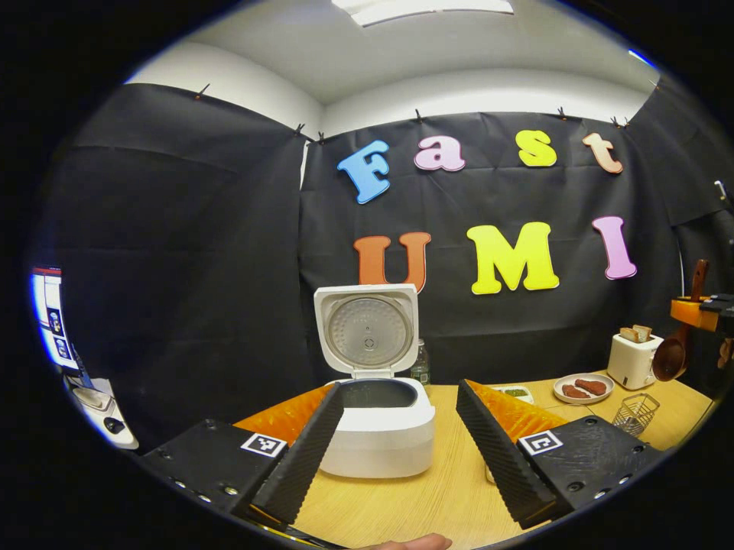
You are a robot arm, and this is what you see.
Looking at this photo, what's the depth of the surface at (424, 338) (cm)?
89.2 cm

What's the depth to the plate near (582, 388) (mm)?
441 mm

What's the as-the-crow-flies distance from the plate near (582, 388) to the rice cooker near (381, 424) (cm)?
67.0 cm

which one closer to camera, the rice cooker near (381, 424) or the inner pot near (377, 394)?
the rice cooker

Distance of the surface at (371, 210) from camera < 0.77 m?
no

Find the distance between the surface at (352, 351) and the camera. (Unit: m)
0.557 m

